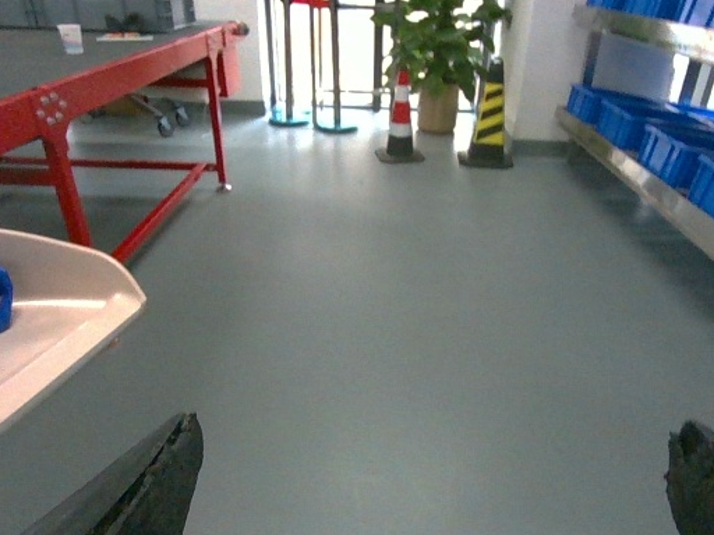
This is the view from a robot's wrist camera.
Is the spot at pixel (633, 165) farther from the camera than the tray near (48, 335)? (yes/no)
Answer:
Yes
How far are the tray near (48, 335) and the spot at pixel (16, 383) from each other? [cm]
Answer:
5.4 centimetres
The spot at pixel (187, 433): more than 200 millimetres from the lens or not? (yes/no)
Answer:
No
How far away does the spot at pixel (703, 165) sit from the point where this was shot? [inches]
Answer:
79.9 inches
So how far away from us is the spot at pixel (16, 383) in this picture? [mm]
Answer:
268 millimetres
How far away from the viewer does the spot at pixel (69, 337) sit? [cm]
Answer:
30.0 centimetres
